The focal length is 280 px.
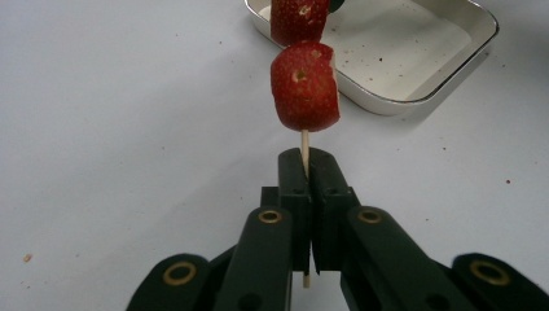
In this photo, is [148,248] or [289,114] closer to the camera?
[289,114]

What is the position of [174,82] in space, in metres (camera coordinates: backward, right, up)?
(-0.177, -0.064, 0.046)

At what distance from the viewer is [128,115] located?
0.161 metres

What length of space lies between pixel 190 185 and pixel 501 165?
0.573ft

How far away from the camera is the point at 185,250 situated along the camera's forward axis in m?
0.124

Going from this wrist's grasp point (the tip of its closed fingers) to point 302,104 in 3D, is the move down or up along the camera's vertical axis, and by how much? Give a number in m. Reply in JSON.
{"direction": "up", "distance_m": 0.023}

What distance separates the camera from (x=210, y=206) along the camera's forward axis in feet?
0.445

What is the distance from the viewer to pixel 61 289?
11.2 centimetres

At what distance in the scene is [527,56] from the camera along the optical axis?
0.219 meters

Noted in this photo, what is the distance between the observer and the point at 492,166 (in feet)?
0.525

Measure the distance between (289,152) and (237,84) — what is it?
0.093 meters

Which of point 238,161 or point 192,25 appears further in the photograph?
point 192,25

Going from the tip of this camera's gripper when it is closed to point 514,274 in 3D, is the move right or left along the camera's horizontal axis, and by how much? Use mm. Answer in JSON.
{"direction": "right", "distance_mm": 38}

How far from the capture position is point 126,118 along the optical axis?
0.159 m

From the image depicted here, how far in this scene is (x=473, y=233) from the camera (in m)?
0.137

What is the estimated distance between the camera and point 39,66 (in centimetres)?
17.6

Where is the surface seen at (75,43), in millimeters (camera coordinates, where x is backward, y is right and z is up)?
(-190, -136, 77)

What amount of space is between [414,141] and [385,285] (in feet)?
0.440

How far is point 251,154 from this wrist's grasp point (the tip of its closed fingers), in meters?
0.045

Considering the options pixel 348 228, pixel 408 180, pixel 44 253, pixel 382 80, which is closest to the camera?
pixel 348 228

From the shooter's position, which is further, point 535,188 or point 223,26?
point 223,26

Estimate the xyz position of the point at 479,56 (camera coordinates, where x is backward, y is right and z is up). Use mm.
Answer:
(-215, 158, 76)

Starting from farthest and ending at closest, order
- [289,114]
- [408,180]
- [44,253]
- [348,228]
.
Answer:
[408,180]
[44,253]
[289,114]
[348,228]

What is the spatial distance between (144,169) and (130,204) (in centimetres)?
1.9

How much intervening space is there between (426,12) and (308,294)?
0.245 metres

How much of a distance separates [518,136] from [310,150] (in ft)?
0.518

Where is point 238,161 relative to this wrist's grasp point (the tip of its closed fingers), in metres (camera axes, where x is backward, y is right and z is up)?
(-0.036, -0.029, 0.004)
